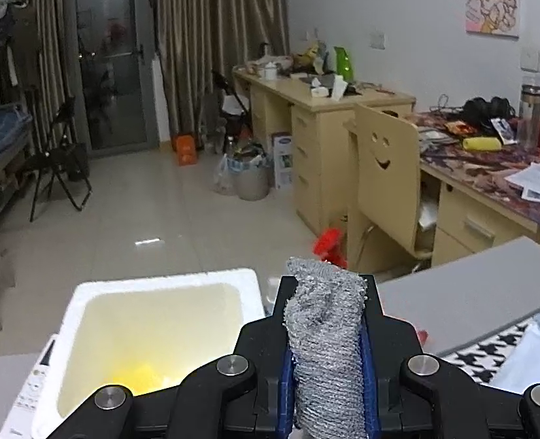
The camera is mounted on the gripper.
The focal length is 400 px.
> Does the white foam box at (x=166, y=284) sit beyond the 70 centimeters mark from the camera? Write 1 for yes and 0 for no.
0
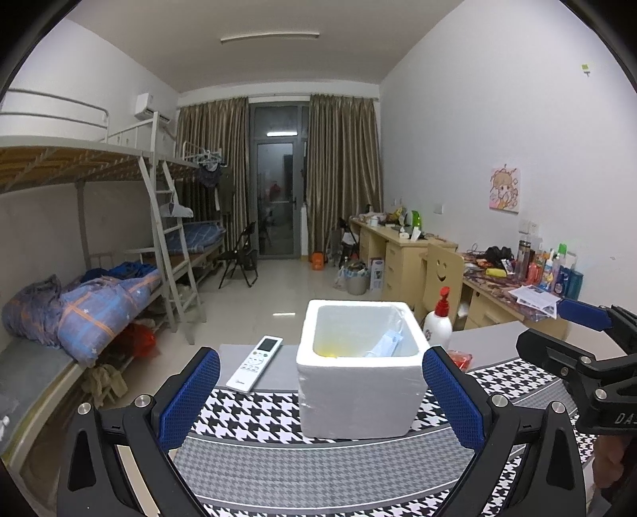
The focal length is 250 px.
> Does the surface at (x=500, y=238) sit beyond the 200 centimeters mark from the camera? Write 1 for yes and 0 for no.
0
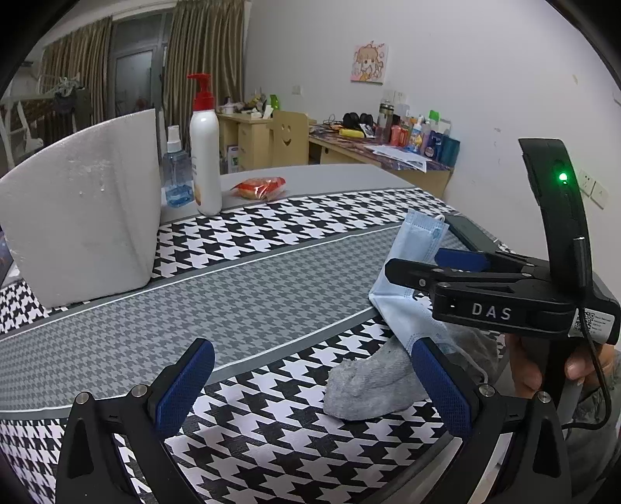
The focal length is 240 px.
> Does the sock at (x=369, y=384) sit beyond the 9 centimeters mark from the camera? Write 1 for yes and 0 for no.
1
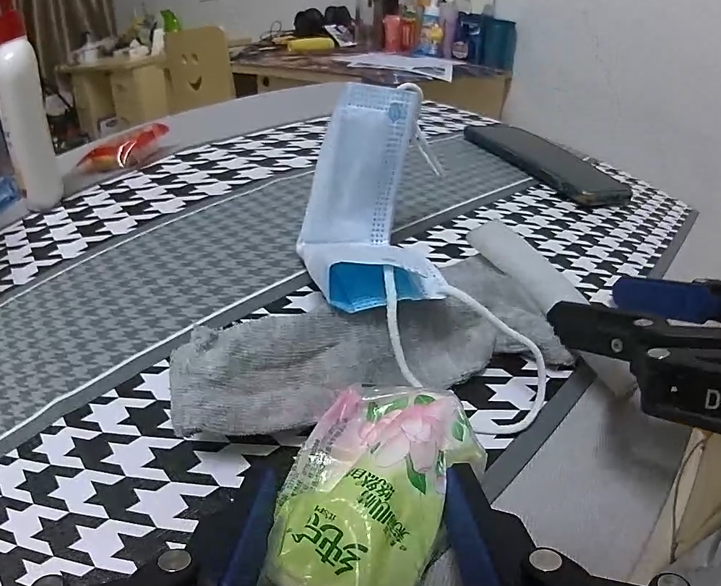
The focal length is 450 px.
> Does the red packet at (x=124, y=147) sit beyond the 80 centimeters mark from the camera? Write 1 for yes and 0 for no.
0
